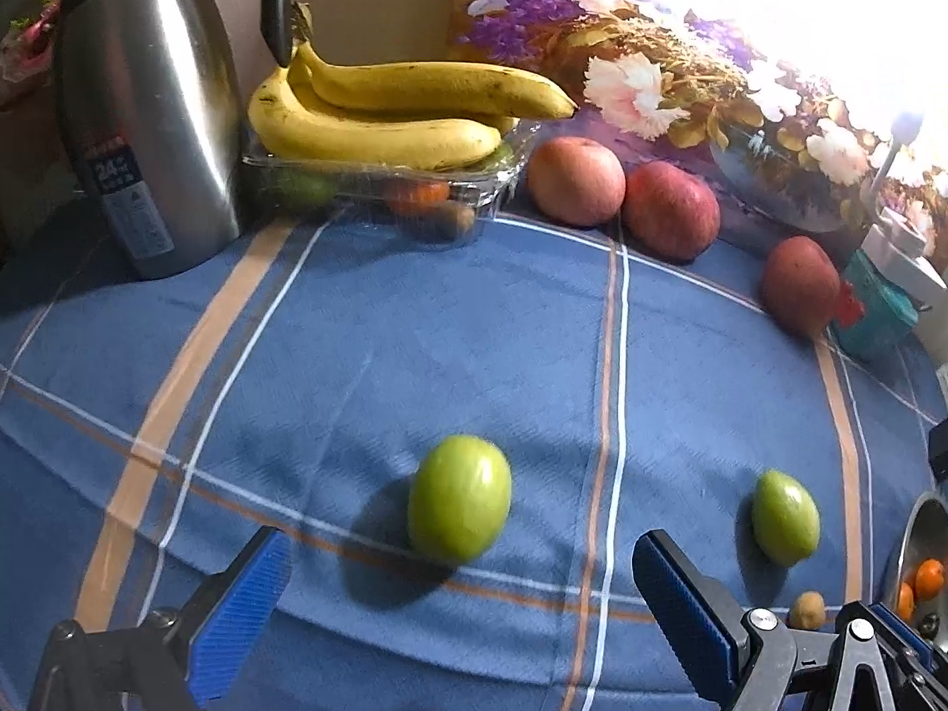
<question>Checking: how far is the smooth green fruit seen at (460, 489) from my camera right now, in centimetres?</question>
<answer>14.4</answer>
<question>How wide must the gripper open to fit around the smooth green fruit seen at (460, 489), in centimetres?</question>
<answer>3.7</answer>
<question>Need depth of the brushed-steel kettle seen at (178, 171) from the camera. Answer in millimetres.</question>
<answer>173</answer>
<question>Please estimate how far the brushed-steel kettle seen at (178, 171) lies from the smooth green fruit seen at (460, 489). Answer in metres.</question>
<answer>0.241</answer>
